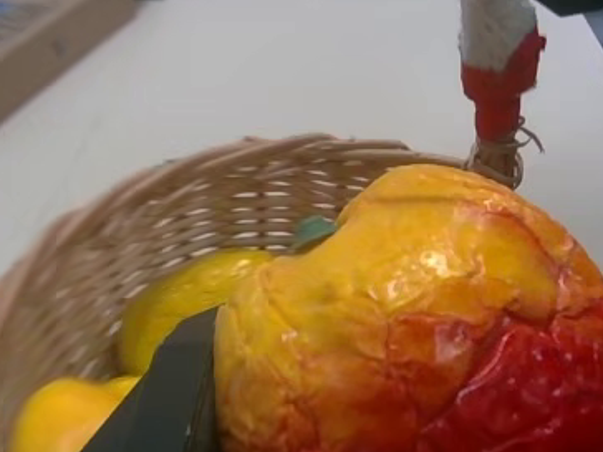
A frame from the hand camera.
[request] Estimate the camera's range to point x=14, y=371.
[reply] 0.205 m or so.
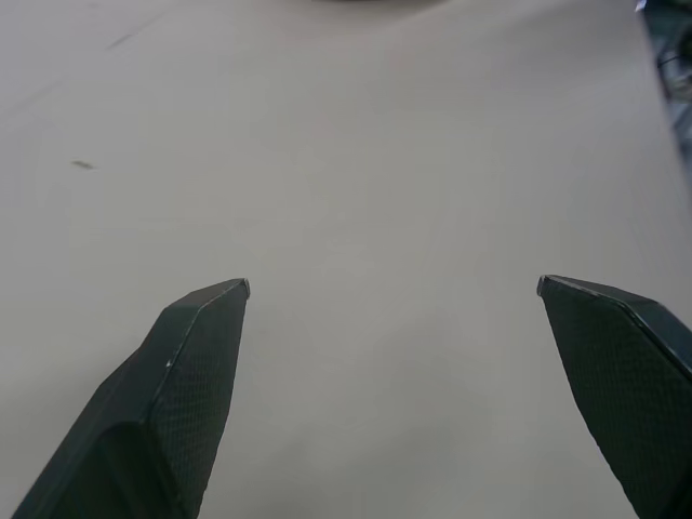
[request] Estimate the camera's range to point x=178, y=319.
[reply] 0.071 m or so.
